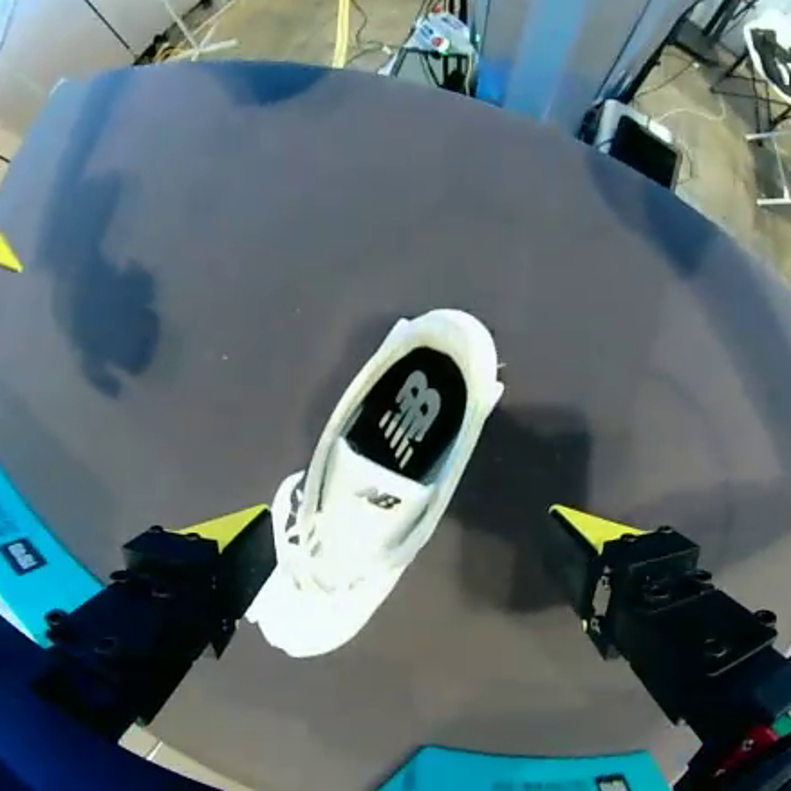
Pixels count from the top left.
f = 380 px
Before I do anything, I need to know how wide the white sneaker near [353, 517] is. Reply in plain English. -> It's about 3.0 inches across.
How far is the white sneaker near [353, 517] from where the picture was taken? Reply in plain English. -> Around 7.6 inches.
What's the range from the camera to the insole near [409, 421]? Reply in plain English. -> The insole near [409, 421] sits about 9.6 inches away.
